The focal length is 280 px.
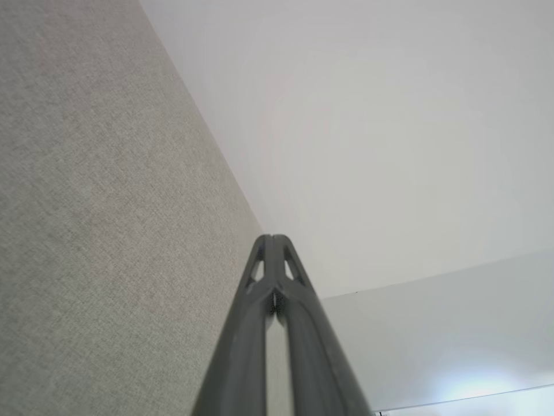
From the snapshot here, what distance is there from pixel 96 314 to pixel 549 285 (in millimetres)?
1033

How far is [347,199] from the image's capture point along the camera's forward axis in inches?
25.91

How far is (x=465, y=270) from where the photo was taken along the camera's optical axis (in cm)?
75.9

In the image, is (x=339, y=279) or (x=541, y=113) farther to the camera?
(x=339, y=279)

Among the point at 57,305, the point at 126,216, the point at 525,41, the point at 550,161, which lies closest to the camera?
the point at 57,305

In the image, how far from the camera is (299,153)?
0.60 meters

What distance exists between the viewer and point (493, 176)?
1.883 ft

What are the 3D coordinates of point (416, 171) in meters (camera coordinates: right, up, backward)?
(0.290, 0.077, -0.589)

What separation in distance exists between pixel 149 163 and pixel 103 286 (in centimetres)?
11.2

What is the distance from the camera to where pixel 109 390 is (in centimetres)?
16.2

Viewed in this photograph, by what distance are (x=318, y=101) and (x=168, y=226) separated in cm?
39.5

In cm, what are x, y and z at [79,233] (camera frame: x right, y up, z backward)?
(-11.9, -1.5, -16.6)

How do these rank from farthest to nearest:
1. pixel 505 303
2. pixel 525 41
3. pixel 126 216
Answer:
1. pixel 505 303
2. pixel 525 41
3. pixel 126 216

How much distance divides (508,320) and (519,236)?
0.33m

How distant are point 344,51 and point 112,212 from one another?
0.45 m

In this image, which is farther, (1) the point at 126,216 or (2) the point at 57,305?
(1) the point at 126,216

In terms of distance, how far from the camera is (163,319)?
0.688 ft

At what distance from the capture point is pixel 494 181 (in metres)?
0.58

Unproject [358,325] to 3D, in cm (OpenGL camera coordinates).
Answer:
(27.7, -40.0, -98.2)

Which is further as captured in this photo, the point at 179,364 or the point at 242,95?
the point at 242,95

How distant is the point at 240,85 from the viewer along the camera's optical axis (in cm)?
51.9

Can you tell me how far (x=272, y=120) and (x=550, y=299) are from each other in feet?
2.96

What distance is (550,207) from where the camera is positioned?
0.60 meters
